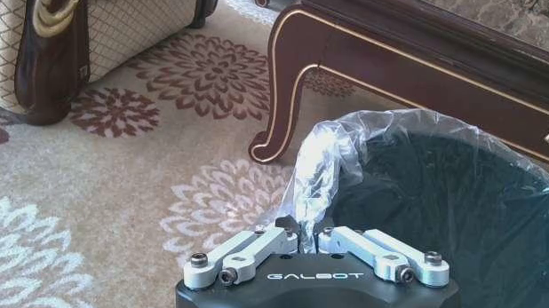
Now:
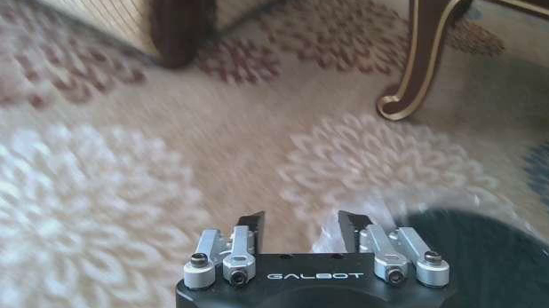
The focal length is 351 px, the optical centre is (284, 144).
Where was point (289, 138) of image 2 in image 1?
[170, 190]
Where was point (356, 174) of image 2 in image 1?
[233, 217]
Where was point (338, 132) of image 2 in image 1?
[216, 179]
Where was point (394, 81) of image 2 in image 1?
[264, 128]
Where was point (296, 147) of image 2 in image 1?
[177, 198]
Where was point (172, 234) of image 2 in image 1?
[52, 304]
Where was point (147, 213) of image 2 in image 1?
[21, 287]
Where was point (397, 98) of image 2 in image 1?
[265, 146]
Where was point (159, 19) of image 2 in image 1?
[25, 80]
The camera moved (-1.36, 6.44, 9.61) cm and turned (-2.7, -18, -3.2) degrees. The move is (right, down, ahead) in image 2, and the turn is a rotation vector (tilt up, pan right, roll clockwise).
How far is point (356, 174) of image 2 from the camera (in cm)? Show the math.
In image 1: (233, 217)
Lens distortion: small
Corrected for the turn = (233, 217) rotated by (2.7, 18, 3.2) degrees = (341, 200)
Disparity in y = 200 − 174 = 26 px
Pixels from centre = 200 − 144 = 56 px
Depth = (focal length × move down − pixels from centre × move ahead) ÷ disparity = (351 × 6.44 − 56 × 9.61) ÷ 26 = (2260.44 − 538.16) ÷ 26 = 1722.28 ÷ 26 = 66.2 cm
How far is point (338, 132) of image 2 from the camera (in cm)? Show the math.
In image 1: (216, 179)
Lens distortion: small
Corrected for the turn = (216, 179) rotated by (2.7, 18, 3.2) degrees = (326, 161)
Disparity in y = 161 − 132 = 29 px
Pixels from centre = 161 − 144 = 17 px
Depth = (focal length × move down − pixels from centre × move ahead) ÷ disparity = (351 × 6.44 − 17 × 9.61) ÷ 29 = (2260.44 − 163.37) ÷ 29 = 2097.07 ÷ 29 = 72.3 cm
